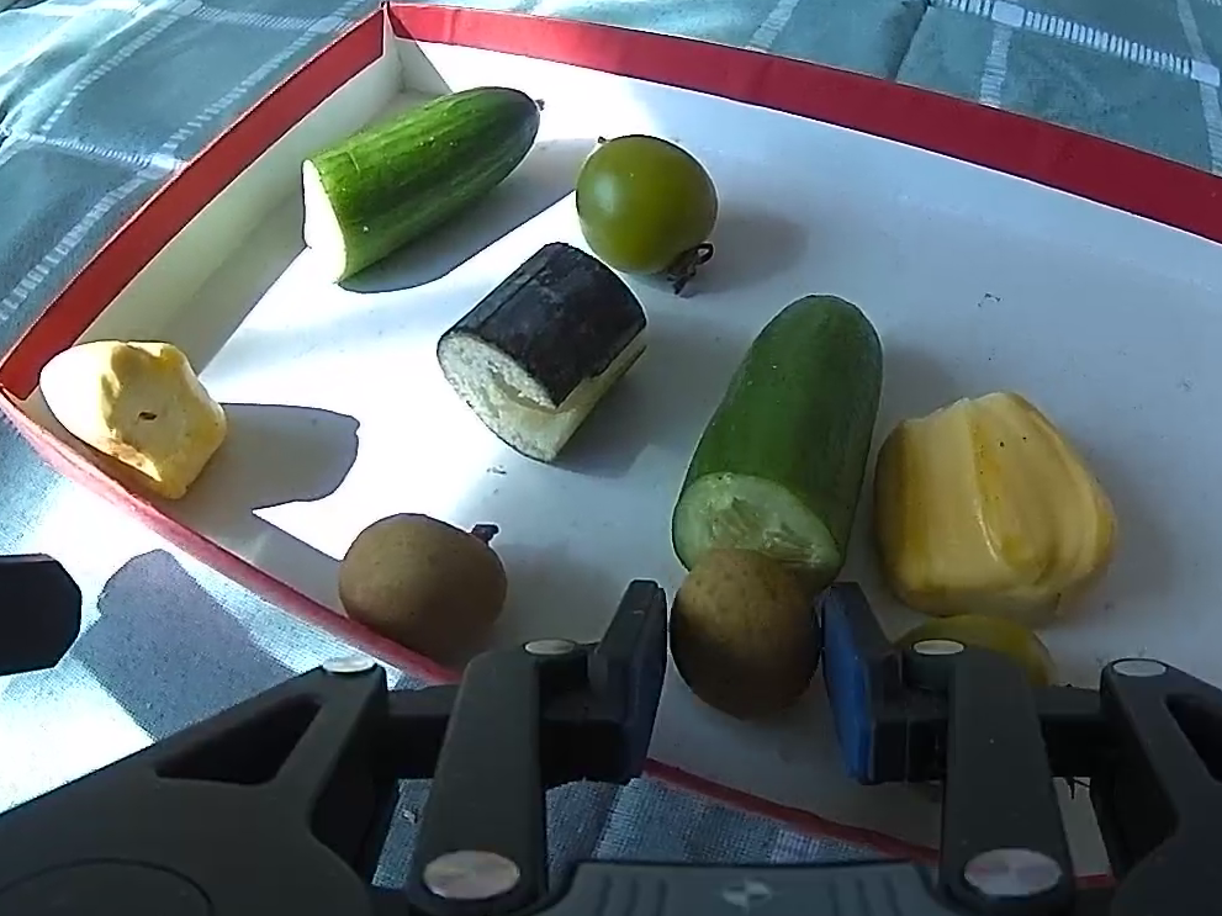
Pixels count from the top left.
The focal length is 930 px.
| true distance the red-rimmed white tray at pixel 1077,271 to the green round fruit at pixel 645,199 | 12.2 centimeters |
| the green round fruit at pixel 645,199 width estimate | 3.5 centimeters |
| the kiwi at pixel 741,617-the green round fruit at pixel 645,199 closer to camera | The kiwi |
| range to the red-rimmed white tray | 24.8 centimeters |
